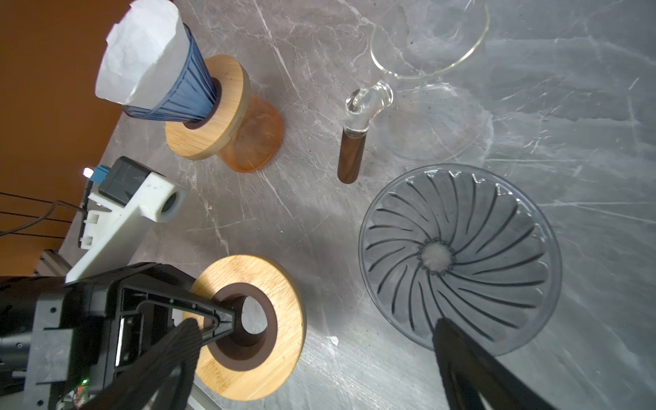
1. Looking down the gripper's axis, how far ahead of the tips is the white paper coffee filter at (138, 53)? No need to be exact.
5 in
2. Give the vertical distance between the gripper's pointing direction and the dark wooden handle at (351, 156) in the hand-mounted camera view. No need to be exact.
up: 1 in
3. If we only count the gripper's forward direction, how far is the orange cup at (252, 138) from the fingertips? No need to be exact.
12 in
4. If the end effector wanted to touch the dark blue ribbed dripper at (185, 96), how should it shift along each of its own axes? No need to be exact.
left: 5 in / up: 3 in / forward: 7 in
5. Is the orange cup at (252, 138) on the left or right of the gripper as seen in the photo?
left
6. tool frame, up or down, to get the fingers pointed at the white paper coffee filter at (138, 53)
up
